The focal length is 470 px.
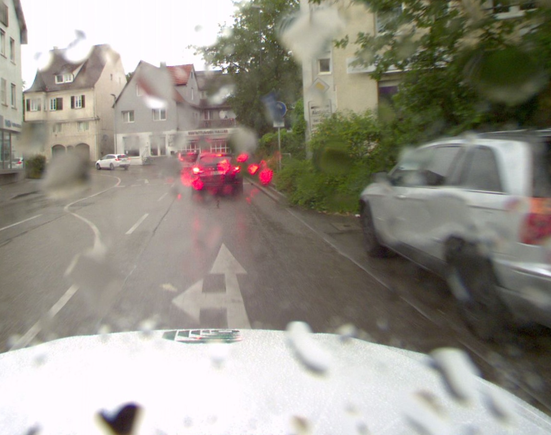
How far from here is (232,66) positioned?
3143 centimetres

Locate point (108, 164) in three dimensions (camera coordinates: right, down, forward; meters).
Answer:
(-16.22, -4.89, 43.44)

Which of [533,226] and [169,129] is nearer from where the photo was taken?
[533,226]

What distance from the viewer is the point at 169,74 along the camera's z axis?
179 feet

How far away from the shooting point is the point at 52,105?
52.6 metres

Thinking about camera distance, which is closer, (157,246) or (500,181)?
(500,181)

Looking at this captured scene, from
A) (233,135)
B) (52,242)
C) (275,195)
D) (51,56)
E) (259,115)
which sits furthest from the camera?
(51,56)

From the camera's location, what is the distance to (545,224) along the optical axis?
11.8 feet

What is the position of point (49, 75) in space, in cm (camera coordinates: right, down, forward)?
(-2866, -1739, 5431)

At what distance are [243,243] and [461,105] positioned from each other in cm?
465

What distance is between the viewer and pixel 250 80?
31.9m

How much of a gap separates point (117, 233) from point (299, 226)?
11.7ft

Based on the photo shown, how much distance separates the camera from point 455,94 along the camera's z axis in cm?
1003

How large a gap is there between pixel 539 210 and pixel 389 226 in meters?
2.61

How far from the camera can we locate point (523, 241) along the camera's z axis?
12.0 feet

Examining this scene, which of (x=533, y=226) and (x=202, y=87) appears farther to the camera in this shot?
(x=202, y=87)

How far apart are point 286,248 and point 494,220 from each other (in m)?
4.32

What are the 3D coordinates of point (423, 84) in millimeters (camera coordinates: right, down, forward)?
(2672, -2484, 9204)

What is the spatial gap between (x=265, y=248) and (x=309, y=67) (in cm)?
1712

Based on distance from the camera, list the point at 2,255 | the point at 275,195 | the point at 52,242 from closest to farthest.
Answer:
the point at 2,255 < the point at 52,242 < the point at 275,195

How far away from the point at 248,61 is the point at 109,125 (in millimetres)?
26036

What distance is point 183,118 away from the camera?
51740 mm

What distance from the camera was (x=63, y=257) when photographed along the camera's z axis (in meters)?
6.90
